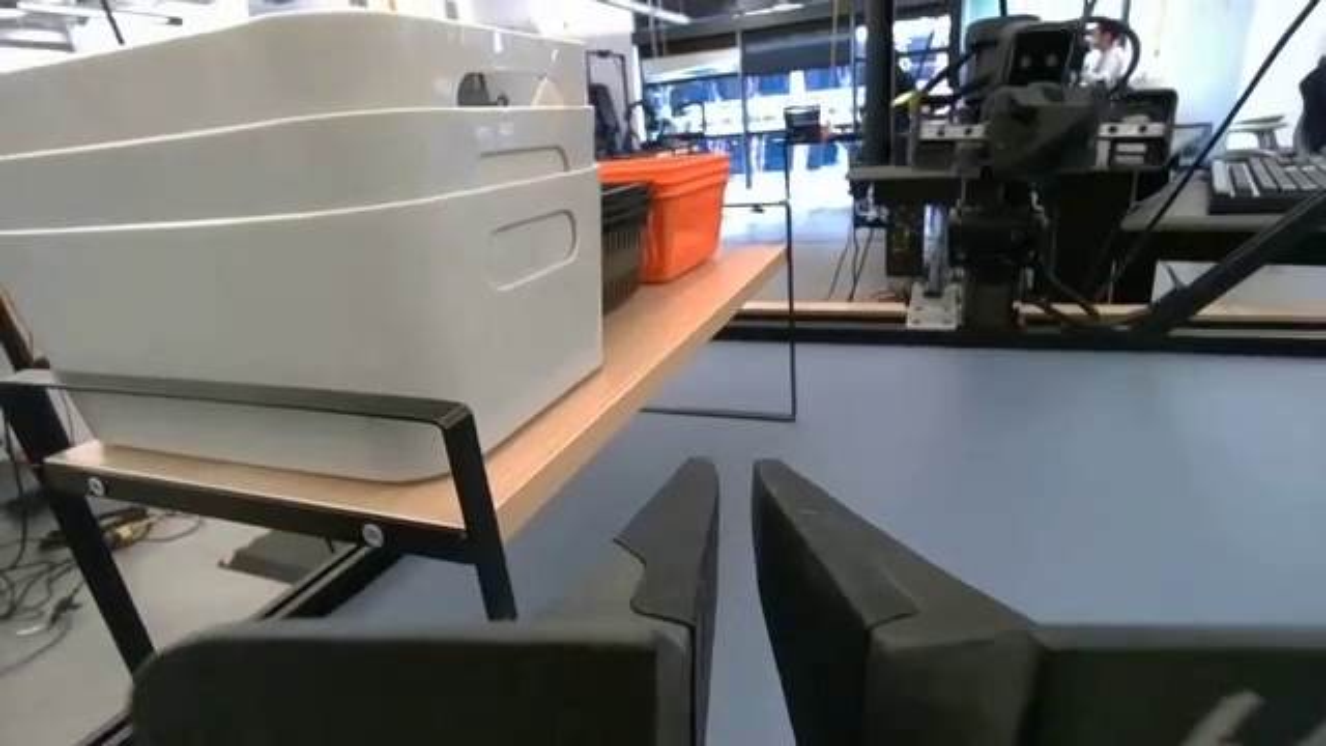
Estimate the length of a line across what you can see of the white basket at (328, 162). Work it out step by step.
Actual size ≈ 2.2 cm
Edges: (290, 120), (300, 211)
Apparent size = √((300 − 290)² + (211 − 120)²) = 92 px
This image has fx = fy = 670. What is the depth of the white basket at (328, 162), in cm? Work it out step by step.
Depth = focal length × actual size / apparent size = 670 × 2.2 / 92 = 16.0 cm
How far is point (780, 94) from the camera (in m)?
3.510
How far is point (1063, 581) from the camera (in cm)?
35.3
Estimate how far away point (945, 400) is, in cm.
58.1
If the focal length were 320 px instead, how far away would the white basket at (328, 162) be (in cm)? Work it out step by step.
Depth = focal length × actual size / apparent size = 320 × 2.2 / 92 = 7.7 cm
